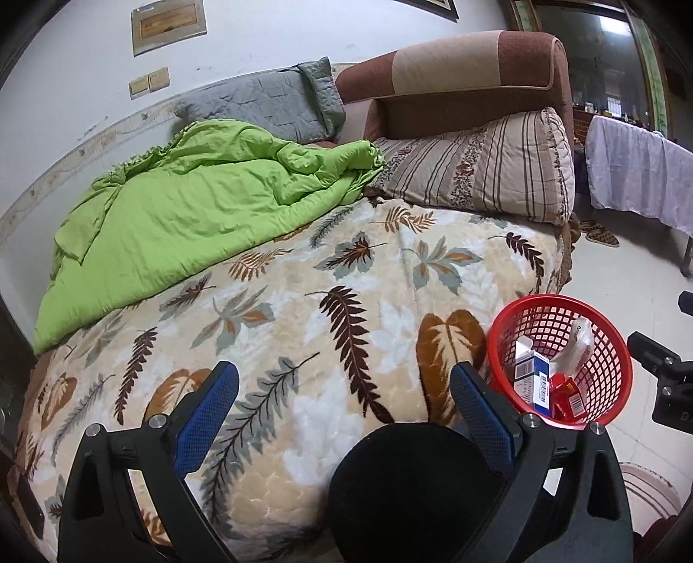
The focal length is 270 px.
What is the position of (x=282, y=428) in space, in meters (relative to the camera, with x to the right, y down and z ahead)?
(-0.064, 0.143, 0.239)

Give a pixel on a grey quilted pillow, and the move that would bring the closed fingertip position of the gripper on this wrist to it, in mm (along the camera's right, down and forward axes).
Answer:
(260, 104), offset (-319, -729, 662)

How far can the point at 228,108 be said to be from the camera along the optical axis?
28.86 inches

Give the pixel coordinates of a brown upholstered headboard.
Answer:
[455, 69]

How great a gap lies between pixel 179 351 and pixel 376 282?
0.34 meters

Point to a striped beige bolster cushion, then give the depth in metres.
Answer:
(477,169), 0.558 metres

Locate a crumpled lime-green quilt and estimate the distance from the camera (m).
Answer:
[186,217], 0.638 m

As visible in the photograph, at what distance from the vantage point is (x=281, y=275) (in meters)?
0.48

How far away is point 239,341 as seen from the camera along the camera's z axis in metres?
0.37

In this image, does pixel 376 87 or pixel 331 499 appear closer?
pixel 331 499

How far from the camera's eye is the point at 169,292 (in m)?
0.56

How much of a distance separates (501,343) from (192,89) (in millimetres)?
1257

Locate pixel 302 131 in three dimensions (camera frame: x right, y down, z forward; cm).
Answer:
(-17.2, -62.8, 92.2)

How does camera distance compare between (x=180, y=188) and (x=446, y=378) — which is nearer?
(x=446, y=378)

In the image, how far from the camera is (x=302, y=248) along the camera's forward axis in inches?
23.30

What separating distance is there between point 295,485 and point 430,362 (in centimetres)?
19.7

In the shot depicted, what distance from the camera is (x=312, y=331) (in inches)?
13.85

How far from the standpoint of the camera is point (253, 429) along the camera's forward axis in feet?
0.79

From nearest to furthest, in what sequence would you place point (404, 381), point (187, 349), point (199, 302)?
point (404, 381), point (187, 349), point (199, 302)

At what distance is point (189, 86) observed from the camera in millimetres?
696

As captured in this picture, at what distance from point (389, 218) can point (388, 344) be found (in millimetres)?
398
